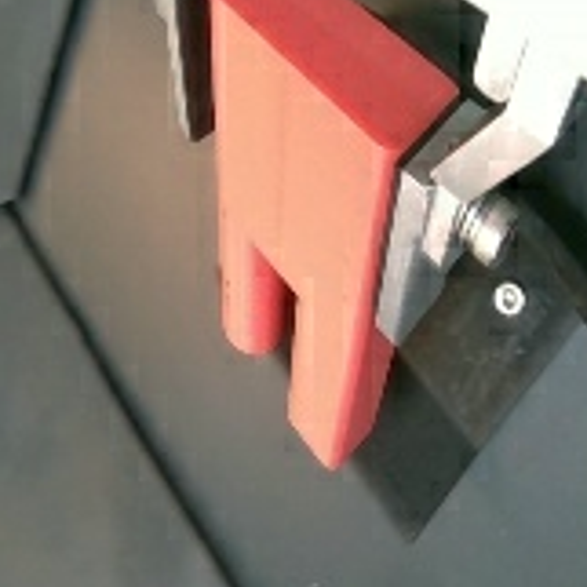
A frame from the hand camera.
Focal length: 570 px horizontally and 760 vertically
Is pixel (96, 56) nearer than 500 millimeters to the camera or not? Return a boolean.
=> True
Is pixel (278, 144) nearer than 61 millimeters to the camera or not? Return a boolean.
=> False
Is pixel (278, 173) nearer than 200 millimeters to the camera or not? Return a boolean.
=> True
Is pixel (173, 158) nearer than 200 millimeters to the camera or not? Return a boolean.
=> False
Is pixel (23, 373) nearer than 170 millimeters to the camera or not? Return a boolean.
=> False
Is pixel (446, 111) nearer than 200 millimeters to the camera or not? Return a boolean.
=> True
